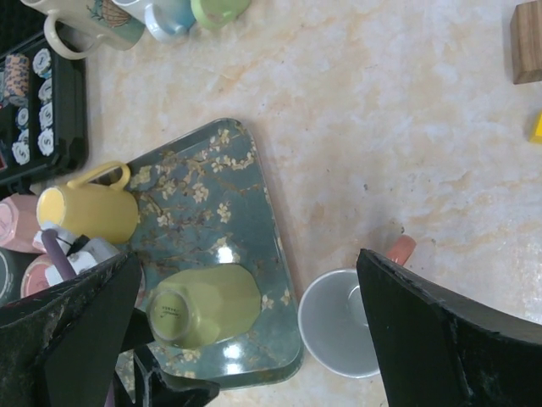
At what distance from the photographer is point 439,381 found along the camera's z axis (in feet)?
0.281

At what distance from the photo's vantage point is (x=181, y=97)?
0.495m

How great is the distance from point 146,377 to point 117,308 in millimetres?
139

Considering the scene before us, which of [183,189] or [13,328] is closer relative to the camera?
[13,328]

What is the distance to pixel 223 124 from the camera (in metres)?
0.451

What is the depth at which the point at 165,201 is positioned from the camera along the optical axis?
18.99 inches

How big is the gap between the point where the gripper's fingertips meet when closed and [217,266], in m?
0.255

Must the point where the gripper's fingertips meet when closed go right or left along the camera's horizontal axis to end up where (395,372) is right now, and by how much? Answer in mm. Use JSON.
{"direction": "right", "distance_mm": 47}

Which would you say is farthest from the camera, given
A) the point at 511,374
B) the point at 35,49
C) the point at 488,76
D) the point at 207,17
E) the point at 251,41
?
the point at 35,49

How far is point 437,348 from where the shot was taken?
0.087m

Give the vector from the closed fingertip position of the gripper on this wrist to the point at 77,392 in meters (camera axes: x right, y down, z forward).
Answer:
(-0.042, 0.028, -0.055)

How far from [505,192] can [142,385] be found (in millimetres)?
337

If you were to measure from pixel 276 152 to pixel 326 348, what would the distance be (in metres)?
0.226

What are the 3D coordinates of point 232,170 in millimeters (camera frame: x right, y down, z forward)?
(-48, -40, 448)

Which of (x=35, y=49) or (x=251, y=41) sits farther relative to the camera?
(x=35, y=49)

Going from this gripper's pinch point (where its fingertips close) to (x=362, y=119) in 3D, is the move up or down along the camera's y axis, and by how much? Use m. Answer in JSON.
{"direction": "up", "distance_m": 0.110}

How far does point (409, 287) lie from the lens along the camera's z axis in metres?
0.104

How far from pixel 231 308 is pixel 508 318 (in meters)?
0.297

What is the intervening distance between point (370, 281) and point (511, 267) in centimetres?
26.4

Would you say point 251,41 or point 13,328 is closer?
point 13,328

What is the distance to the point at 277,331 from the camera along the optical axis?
1.329 ft

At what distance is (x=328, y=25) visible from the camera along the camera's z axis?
41.9cm

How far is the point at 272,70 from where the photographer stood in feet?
1.453

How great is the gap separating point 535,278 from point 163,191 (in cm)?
41.5

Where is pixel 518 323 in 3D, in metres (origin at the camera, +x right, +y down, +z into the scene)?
(0.054, 0.026, 0.080)

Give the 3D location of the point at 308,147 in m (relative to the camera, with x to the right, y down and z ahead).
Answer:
(0.042, -0.063, 0.415)

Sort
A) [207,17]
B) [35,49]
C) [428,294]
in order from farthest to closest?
[35,49], [207,17], [428,294]
